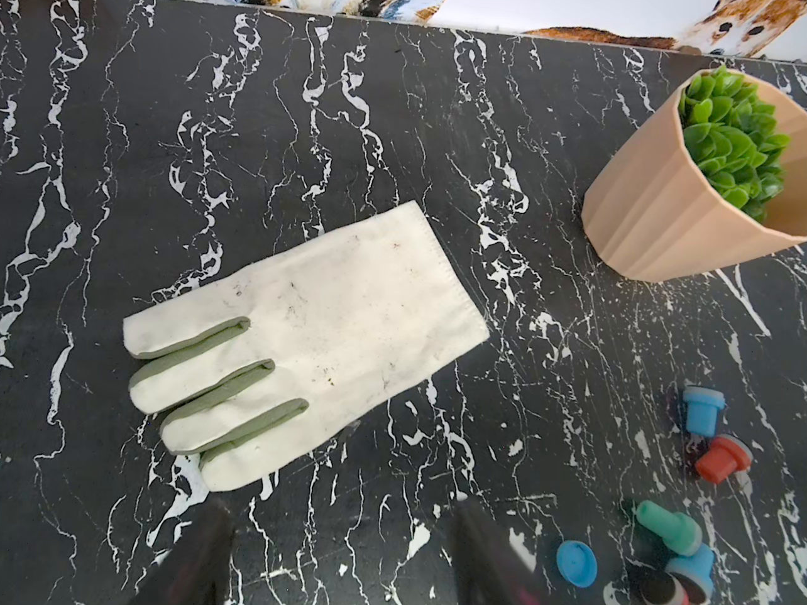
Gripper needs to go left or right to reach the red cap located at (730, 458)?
right
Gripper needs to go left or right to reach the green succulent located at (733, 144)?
right
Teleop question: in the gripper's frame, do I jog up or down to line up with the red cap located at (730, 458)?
down
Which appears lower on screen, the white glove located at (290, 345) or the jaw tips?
the jaw tips
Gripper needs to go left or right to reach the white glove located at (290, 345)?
left
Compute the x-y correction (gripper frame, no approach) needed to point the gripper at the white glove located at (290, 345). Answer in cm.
left: 4.1 / down: 8.9
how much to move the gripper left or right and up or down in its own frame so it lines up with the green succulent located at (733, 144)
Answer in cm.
right: 27.1 / up: 3.8
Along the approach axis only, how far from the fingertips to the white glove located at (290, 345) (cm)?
19.6
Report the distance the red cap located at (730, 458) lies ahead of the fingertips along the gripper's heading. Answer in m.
0.173
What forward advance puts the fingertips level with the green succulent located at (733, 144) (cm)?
24.1
